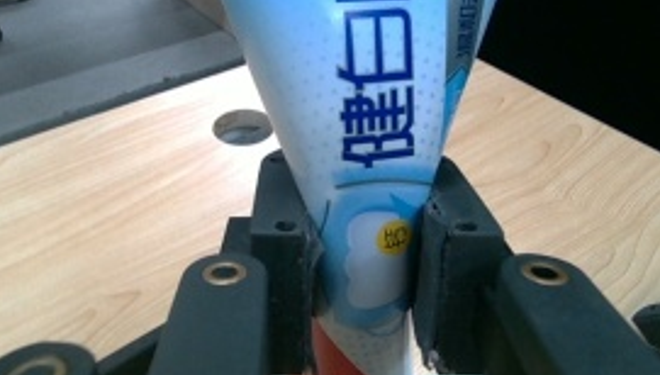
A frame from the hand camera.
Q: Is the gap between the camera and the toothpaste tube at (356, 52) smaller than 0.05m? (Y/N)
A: N
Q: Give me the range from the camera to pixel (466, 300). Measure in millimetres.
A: 77mm
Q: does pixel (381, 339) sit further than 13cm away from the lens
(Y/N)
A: N
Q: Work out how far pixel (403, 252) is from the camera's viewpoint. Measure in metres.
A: 0.082m
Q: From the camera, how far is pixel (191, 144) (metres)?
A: 0.402m
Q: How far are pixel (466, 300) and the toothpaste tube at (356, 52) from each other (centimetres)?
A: 3.8cm
